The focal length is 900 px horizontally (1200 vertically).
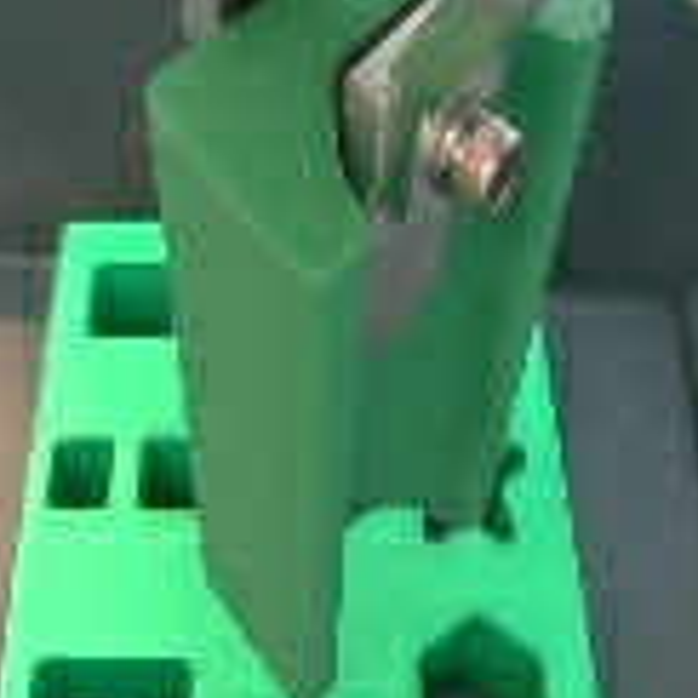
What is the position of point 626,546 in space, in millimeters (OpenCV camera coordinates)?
(131, 71, 432)

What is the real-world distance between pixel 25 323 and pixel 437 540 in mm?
242

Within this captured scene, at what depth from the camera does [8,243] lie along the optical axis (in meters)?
0.488

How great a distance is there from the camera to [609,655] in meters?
0.406

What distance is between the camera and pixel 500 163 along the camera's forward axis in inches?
4.48

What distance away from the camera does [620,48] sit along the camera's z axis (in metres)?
0.425

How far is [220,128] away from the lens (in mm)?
123

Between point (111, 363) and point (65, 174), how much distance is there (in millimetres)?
110

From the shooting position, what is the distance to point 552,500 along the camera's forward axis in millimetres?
382

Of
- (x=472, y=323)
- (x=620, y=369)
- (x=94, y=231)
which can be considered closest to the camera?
(x=472, y=323)

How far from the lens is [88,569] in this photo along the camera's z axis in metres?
0.354

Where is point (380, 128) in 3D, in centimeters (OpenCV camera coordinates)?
(0.4, -2.1, 11.6)

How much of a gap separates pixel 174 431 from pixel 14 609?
0.087 metres

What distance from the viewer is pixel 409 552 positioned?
0.367 meters

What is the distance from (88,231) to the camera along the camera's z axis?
0.438 m

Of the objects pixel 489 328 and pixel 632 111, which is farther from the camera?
pixel 632 111

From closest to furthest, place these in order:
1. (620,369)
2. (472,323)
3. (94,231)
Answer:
(472,323) < (94,231) < (620,369)

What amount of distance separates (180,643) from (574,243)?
26.6cm

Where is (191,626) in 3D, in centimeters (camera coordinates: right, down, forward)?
(-6.2, 8.2, 34.6)

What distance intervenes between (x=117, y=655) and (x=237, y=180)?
0.255 meters

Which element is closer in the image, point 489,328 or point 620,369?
point 489,328

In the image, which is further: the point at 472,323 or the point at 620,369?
the point at 620,369

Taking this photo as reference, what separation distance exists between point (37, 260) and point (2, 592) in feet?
0.502
